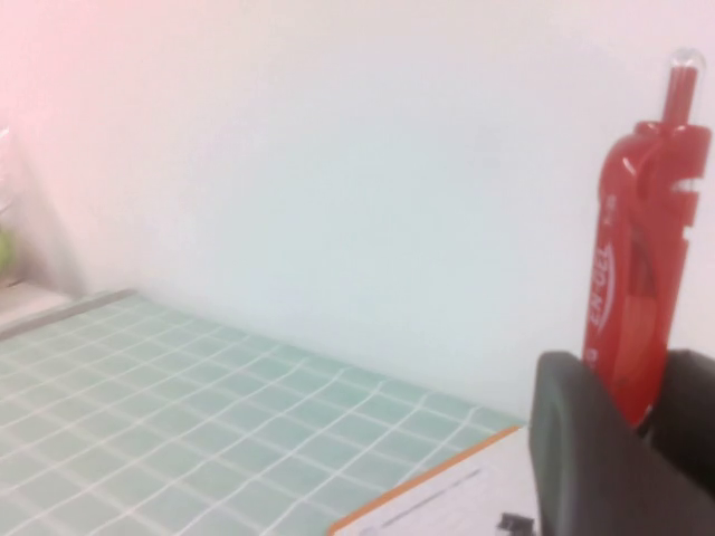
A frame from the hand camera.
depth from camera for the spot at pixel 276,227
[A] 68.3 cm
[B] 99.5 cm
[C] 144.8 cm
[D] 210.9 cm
A
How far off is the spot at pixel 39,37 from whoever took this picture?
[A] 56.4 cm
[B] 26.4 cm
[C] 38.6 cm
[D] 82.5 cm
D
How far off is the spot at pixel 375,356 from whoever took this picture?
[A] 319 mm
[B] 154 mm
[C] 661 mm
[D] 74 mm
C
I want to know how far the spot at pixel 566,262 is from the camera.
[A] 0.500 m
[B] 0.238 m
A
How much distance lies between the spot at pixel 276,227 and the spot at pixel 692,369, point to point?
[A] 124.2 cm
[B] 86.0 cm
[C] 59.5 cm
C
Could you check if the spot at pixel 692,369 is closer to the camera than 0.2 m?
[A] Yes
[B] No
A
